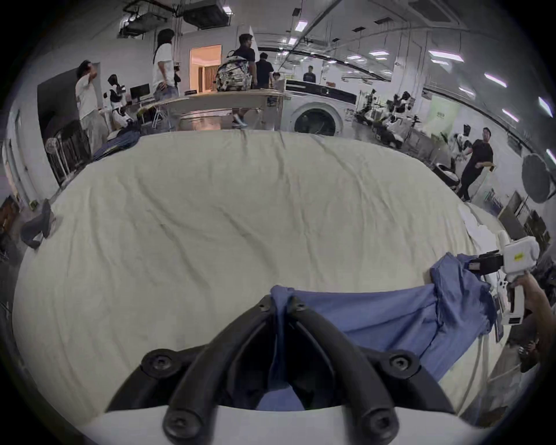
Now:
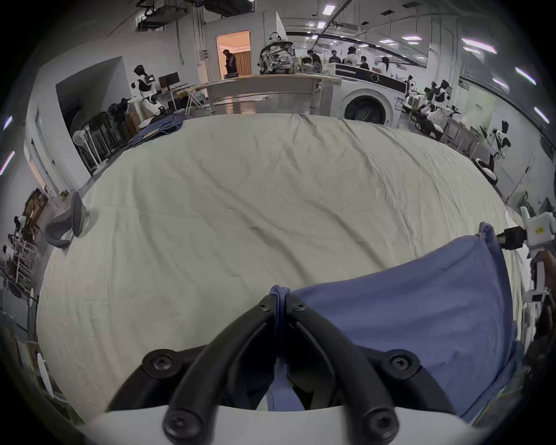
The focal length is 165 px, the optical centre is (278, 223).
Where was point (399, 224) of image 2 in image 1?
[296, 219]
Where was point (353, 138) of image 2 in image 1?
[280, 148]
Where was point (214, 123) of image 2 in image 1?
[163, 140]
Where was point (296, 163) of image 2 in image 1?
[213, 173]
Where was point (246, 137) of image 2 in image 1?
[183, 152]
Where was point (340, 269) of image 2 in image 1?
[219, 256]
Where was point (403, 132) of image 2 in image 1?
[342, 140]
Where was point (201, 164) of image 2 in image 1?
[141, 178]
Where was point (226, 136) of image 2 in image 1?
[168, 152]
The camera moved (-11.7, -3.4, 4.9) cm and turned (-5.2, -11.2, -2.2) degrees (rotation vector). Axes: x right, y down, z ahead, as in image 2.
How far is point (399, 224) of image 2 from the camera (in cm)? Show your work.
Same point in image 1: (296, 219)
Lens distortion: too large to triangulate
Estimated depth ≈ 23.3 cm
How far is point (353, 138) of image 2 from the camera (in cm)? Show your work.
Same point in image 1: (280, 148)
Lens distortion: too large to triangulate
Estimated depth ≈ 43.6 cm
